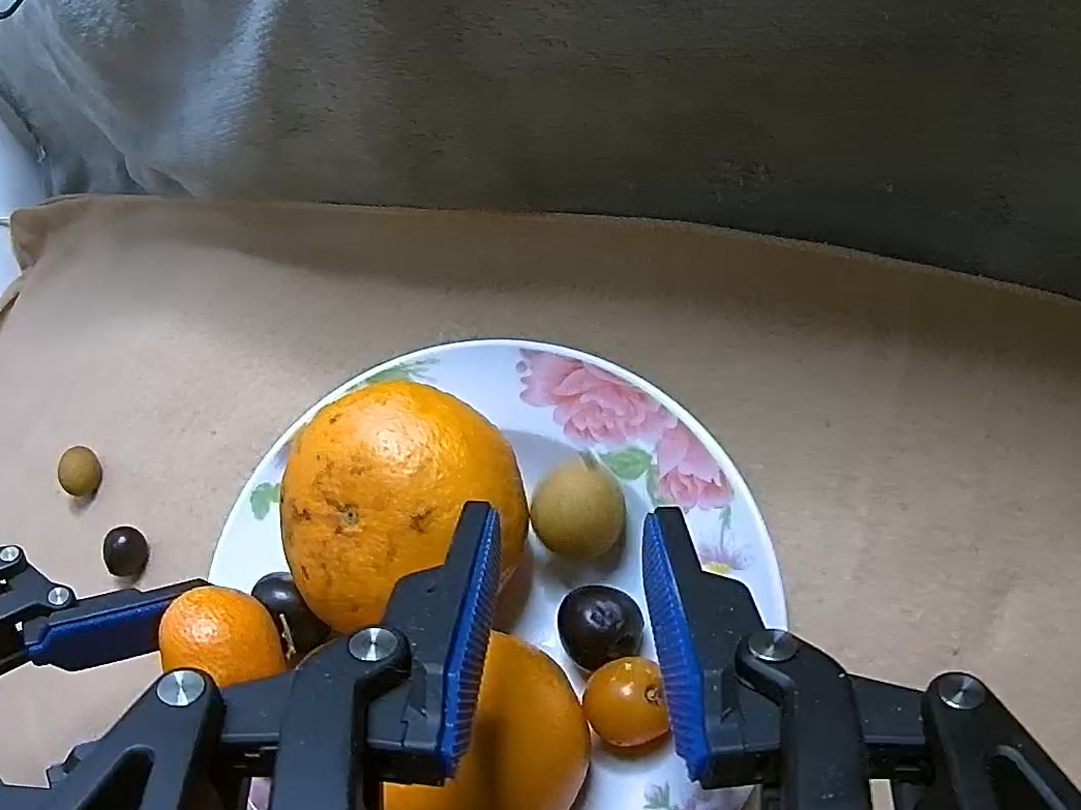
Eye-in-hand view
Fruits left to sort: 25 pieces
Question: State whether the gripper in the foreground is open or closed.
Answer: It is open.

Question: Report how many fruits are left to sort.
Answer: There are 25 pieces left to sort.

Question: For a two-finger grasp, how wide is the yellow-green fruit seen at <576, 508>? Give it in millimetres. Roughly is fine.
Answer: 26 millimetres.

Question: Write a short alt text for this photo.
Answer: Robot grippers reach over a flower-patterned plate holding oranges and smaller round fruits on a brown surface.

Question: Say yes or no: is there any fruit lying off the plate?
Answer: Yes, on the left.

